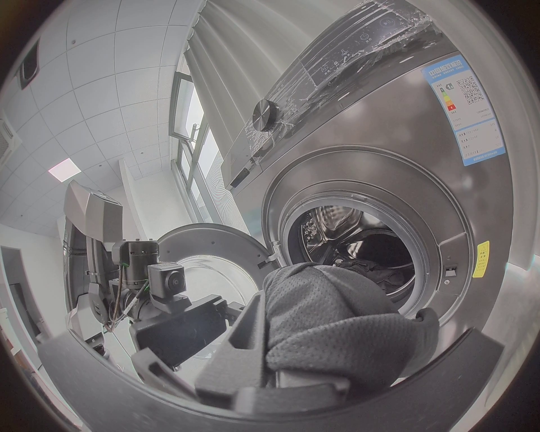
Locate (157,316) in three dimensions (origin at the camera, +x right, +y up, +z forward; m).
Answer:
(-0.101, -0.090, 0.093)

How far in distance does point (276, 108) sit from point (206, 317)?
0.309 meters

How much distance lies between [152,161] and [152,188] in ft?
2.244

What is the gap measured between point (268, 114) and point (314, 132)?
8.7cm

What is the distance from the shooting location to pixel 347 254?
553 millimetres

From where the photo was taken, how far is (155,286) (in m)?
0.109

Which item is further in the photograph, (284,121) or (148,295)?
(284,121)

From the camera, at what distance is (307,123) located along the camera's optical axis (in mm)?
187

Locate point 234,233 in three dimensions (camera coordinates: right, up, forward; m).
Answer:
(-0.097, -0.048, 0.387)

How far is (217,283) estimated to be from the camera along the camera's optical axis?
348 mm

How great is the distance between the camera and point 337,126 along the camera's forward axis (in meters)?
0.163

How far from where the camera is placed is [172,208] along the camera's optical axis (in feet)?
10.312

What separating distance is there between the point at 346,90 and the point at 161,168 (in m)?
4.188

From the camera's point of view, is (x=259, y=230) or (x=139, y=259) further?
(x=259, y=230)

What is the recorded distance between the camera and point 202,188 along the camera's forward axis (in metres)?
2.532

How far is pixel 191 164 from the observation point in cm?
245.5

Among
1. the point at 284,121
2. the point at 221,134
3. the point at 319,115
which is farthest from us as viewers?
the point at 221,134

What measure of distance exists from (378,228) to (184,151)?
3129 mm

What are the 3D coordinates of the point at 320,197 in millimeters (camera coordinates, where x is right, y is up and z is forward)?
(85, 31, 238)

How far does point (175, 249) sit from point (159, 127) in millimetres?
2918

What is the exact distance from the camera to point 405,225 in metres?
0.150

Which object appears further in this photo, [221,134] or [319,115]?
[221,134]

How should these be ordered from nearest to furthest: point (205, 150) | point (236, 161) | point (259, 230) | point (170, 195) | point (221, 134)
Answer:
point (236, 161), point (259, 230), point (221, 134), point (205, 150), point (170, 195)
